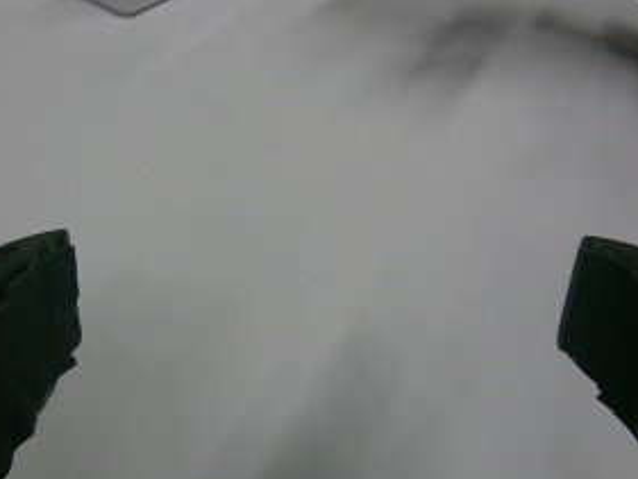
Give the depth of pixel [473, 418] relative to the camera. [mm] 170 mm.
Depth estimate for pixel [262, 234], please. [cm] 20.1 cm.
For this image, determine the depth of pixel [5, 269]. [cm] 6.8 cm.
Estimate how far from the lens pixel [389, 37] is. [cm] 33.8 cm.
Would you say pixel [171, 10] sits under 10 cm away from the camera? No.
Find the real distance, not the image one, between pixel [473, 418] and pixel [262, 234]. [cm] 10.2 cm.
